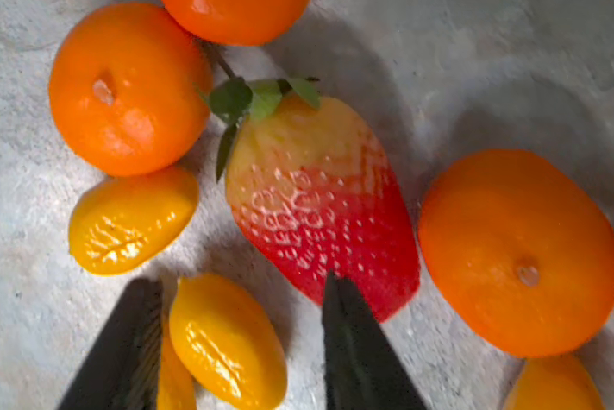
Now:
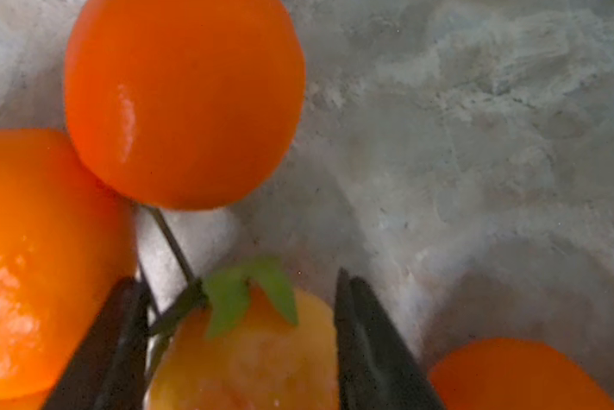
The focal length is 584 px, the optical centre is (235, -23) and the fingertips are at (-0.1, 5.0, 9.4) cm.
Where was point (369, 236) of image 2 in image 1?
[386, 82]
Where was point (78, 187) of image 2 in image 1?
[169, 35]
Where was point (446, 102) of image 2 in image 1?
out of view
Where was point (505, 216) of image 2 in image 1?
[495, 62]
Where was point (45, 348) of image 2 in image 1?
[154, 138]
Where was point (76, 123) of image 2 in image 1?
out of view
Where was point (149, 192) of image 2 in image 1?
[212, 33]
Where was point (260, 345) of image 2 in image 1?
[290, 122]
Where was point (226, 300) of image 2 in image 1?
[264, 92]
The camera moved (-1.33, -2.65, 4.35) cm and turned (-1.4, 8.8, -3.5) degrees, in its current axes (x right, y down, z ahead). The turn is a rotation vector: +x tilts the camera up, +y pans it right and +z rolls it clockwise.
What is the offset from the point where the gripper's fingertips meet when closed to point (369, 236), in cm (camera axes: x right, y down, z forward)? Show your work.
Match in image 1: (386, 82)
Lens distortion: small
Corrected for the turn = (386, 82) rotated by (1.4, -8.8, 3.5) degrees = (287, 71)
Disparity in y = 71 - 236 = -165 px
Pixels from centre = 71 - (-23) = 94 px
Depth = (focal length · move down - pixels from centre · move ahead) / disparity = (584 · (-2.65) - 94 · 4.35) / (-165) = (-1547.6 - 408.9) / (-165) = -1956.5 / (-165) = 11.9 cm
Right of the camera ≈ 2.7 cm
Down from the camera ≈ 4.9 cm
Offset = (right, down, depth) - fingertips = (2.7, 4.9, 11.9) - (-0.1, 5.0, 9.4) = (2.8, -0.1, 2.5) cm
Would closing now pinch that exact spot? no
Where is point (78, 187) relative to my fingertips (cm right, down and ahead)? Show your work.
Match in image 1: (169, 35)
Lens distortion: small
Corrected for the turn = (169, 35) rotated by (1.4, -8.8, 3.5) degrees = (73, 15)
Disparity in y = 15 - 187 = -172 px
Pixels from centre = 15 - (-23) = 38 px
Depth = (focal length · move down - pixels from centre · move ahead) / disparity = (584 · (-2.65) - 38 · 4.35) / (-172) = (-1547.6 - 165.3) / (-172) = -1712.9 / (-172) = 10.0 cm
Right of the camera ≈ -2.7 cm
Down from the camera ≈ 3.4 cm
Offset = (right, down, depth) - fingertips = (-2.7, 3.4, 10.0) - (-0.1, 5.0, 9.4) = (-2.6, -1.6, 0.6) cm
Would closing now pinch that exact spot? maybe
